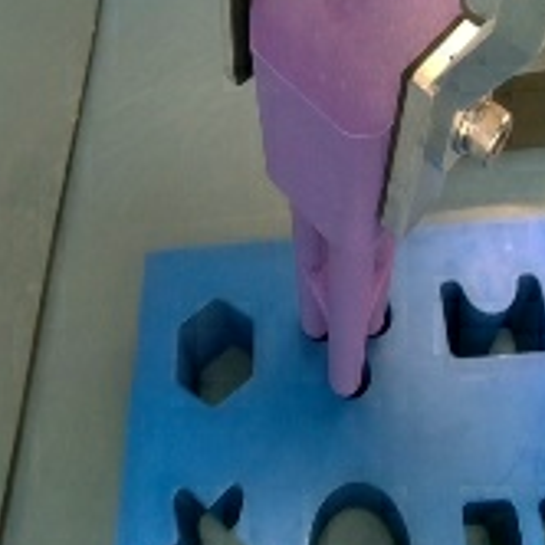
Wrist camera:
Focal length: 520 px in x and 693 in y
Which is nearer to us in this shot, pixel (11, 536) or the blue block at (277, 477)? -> The blue block at (277, 477).
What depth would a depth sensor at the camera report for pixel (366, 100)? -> Approximately 5.0 inches.
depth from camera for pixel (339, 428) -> Approximately 9.4 inches.
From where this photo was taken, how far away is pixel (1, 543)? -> Approximately 11.3 inches.
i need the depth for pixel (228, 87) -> Approximately 15.4 inches.
